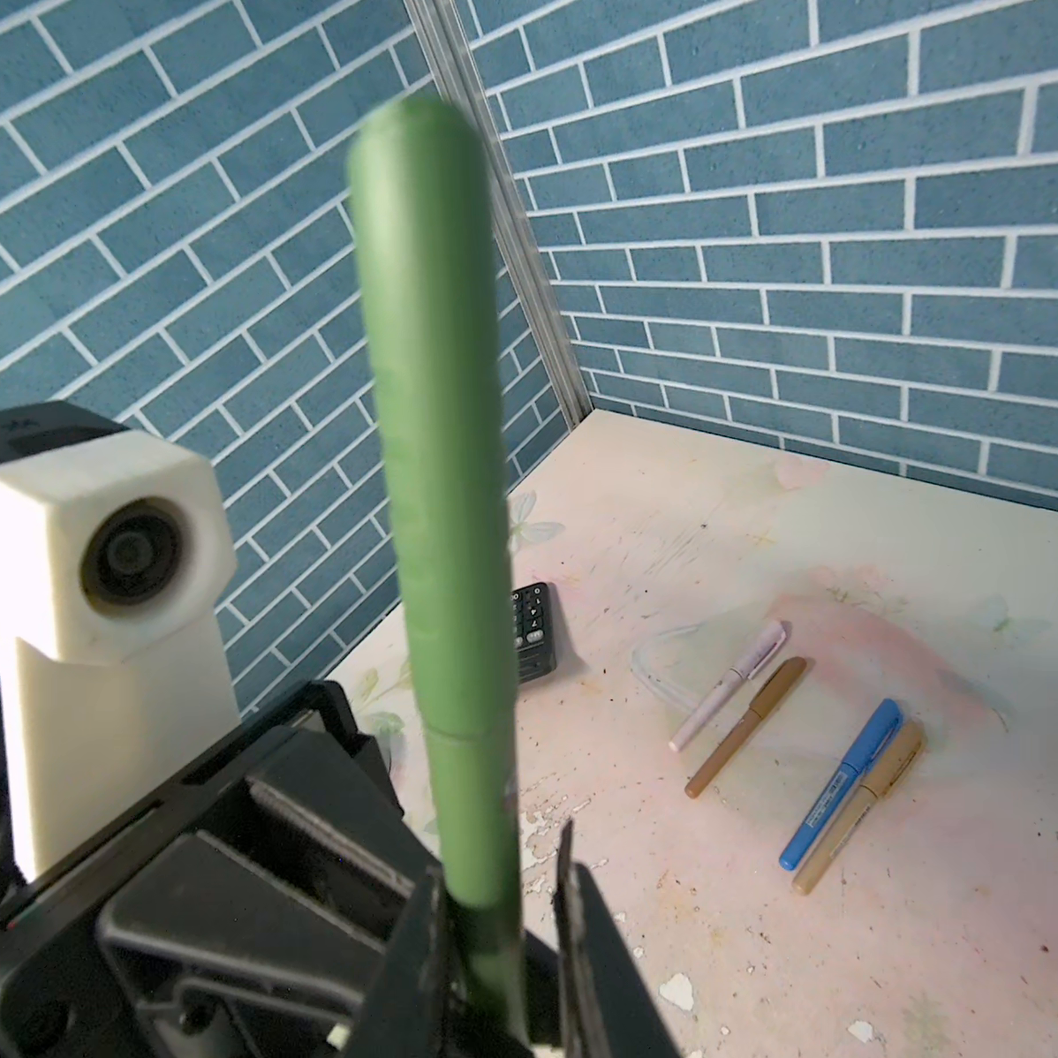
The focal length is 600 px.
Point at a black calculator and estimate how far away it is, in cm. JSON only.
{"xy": [531, 601], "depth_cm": 64.0}
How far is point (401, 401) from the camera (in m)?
0.052
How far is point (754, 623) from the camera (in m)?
0.530
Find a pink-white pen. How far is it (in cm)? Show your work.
Location: (773, 638)
Endpoints: (671, 748), (782, 626)
Size in the image = sqrt((782 - 671)**2 + (748 - 626)**2) = 165 px
Real size ~ 13.7 cm
Distance = focal length * real size / size in the image = 600 * 13.7 / 165 = 49.8 cm
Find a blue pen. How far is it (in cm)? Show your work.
Location: (884, 722)
Endpoints: (783, 867), (897, 705)
Size in the image = sqrt((897 - 783)**2 + (867 - 705)**2) = 198 px
Real size ~ 13.7 cm
Distance = focal length * real size / size in the image = 600 * 13.7 / 198 = 41.5 cm
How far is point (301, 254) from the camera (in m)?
0.619
